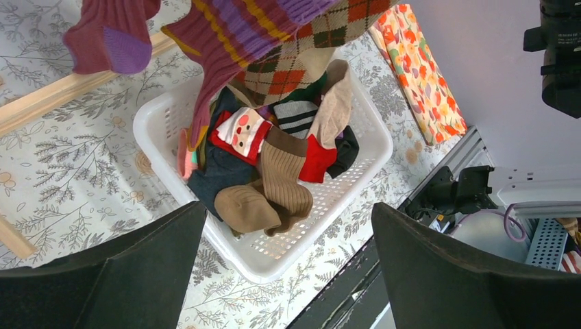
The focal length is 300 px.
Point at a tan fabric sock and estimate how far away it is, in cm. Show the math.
Position in the image: (334, 113)
Edges: (322, 146), (347, 63)
Apparent size = √((347 − 322)² + (146 − 63)²) = 87 px
Real size ≈ 14.2 cm
Distance from the camera = focal length × real size ÷ apparent size = 300 × 14.2 ÷ 87 = 49.0 cm
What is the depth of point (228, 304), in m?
0.44
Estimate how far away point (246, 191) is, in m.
0.43
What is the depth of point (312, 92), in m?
0.50
